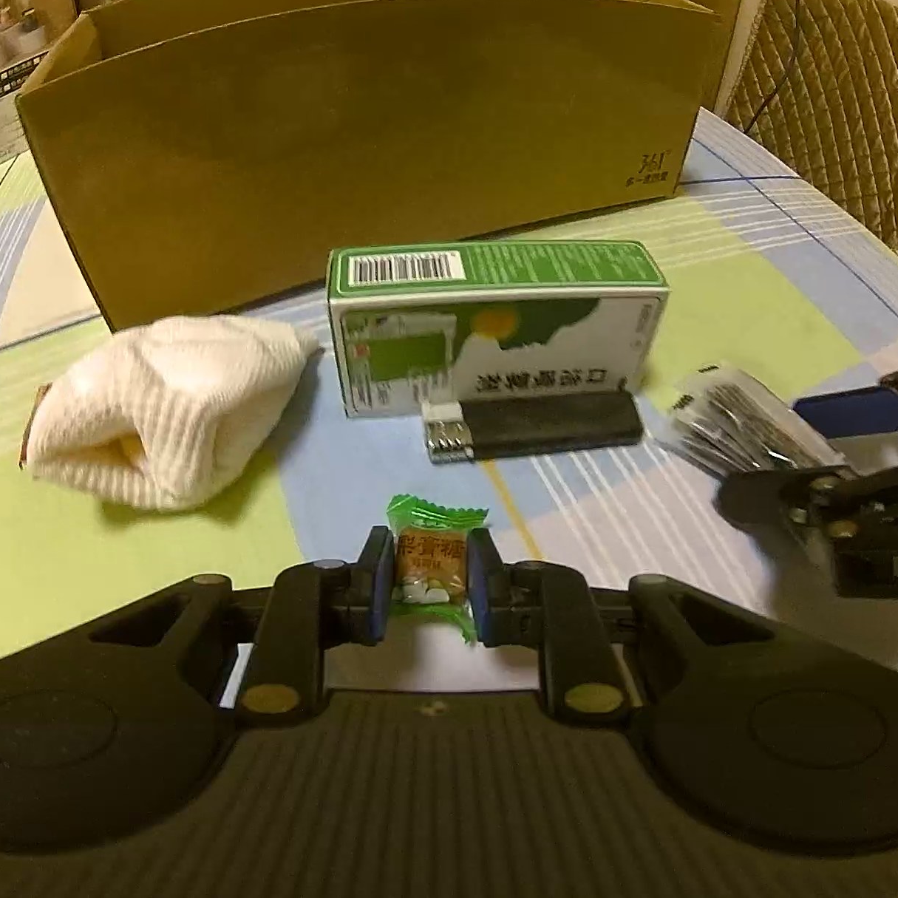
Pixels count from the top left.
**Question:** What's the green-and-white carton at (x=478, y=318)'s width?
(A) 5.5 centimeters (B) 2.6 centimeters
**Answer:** A

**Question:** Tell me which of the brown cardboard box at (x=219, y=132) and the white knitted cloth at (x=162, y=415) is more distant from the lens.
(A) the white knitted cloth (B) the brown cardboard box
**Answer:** B

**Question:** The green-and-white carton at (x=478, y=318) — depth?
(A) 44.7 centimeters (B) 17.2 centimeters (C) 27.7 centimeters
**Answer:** B

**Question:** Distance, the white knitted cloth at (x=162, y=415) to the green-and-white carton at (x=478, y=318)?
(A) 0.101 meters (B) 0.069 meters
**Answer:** A

